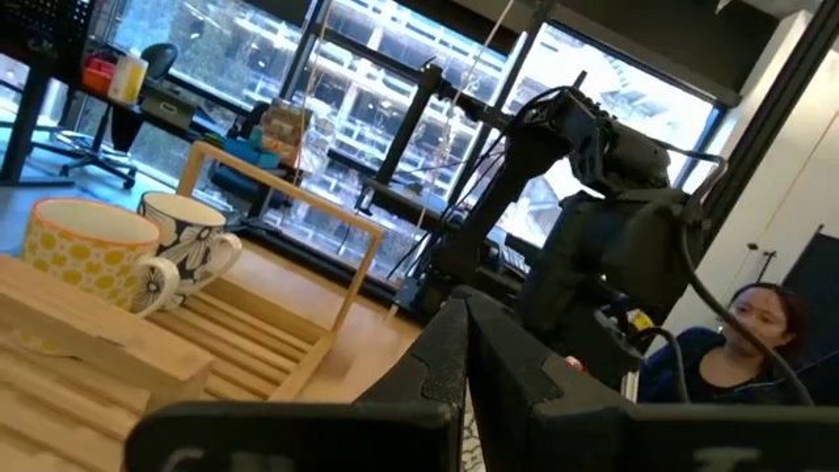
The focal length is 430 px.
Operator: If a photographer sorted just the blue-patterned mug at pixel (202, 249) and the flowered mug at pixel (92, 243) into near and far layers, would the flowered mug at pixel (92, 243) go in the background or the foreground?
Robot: the foreground
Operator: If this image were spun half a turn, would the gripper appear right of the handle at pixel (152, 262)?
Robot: no
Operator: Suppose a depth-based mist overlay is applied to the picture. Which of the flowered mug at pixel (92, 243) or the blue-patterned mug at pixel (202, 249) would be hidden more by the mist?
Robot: the blue-patterned mug
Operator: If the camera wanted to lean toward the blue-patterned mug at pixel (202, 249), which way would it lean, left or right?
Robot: left
